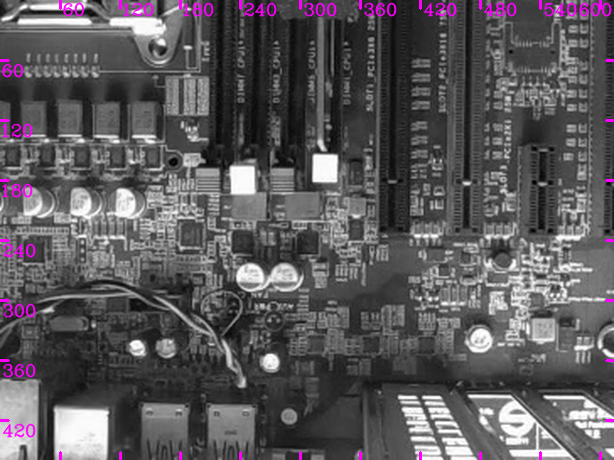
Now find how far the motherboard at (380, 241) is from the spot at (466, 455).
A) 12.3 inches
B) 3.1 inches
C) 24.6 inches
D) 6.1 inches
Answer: B) 3.1 inches
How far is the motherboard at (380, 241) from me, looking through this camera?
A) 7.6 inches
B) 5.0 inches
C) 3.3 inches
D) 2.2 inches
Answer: A) 7.6 inches
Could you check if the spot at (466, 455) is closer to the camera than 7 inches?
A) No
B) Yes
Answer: B) Yes
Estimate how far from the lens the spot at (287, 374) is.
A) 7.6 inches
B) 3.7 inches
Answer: A) 7.6 inches
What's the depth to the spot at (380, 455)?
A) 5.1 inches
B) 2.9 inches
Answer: A) 5.1 inches
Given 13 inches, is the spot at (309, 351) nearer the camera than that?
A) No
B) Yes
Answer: B) Yes
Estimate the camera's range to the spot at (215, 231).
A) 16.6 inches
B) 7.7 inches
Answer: B) 7.7 inches
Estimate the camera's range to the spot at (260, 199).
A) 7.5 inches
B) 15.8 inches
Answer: A) 7.5 inches
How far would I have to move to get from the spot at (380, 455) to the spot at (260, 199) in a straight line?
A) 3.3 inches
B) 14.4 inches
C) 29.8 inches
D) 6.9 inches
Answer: A) 3.3 inches
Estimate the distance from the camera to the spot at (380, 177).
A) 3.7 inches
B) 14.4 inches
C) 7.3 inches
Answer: C) 7.3 inches
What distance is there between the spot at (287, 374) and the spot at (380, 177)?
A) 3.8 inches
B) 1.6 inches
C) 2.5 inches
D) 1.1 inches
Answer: C) 2.5 inches
